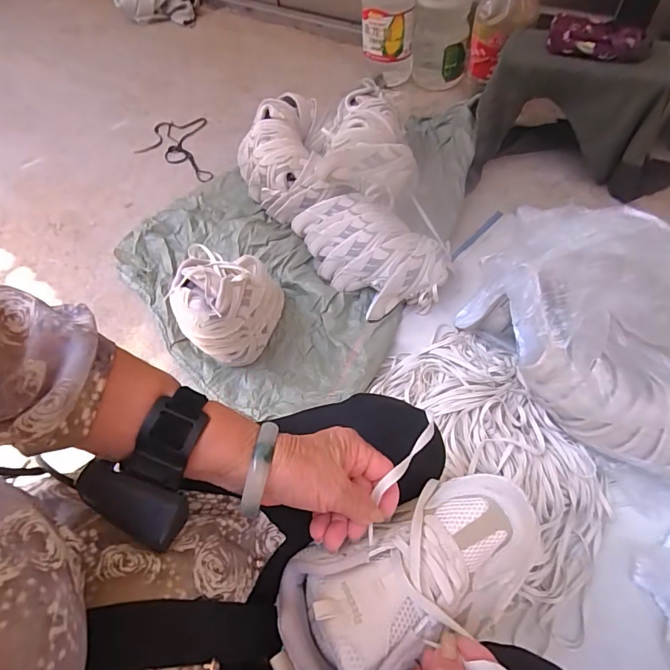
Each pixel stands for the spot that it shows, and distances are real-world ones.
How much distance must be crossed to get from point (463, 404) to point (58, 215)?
1295 mm

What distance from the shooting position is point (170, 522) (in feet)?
0.86

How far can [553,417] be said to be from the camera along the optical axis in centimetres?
69.4

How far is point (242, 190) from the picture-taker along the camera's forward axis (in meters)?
1.17

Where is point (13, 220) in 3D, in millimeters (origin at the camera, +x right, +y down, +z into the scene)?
(-986, -352, 1283)

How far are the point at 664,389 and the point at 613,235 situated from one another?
22.9 cm

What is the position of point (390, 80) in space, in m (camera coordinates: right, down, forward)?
(0.185, -0.853, 1.401)

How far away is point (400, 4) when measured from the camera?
1.29m

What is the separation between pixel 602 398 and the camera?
0.59 m

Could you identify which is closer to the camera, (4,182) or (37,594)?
(37,594)

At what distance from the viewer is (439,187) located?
3.386 feet

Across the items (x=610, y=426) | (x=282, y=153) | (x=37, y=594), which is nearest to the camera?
(x=37, y=594)

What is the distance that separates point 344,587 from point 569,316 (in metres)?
0.46

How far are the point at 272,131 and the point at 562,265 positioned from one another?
2.330ft

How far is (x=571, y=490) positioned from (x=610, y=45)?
0.92 meters

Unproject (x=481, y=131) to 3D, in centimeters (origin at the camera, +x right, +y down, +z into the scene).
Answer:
(36.3, -50.4, 103.7)

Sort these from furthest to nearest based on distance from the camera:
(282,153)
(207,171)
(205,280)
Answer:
(207,171)
(282,153)
(205,280)

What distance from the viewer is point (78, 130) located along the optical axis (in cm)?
158.2

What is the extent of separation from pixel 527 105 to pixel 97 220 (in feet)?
3.95

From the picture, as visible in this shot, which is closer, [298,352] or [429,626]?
[429,626]

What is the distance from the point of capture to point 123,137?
56.71 inches

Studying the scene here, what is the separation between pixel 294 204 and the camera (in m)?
1.00

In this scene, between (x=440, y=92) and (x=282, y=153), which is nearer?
(x=282, y=153)
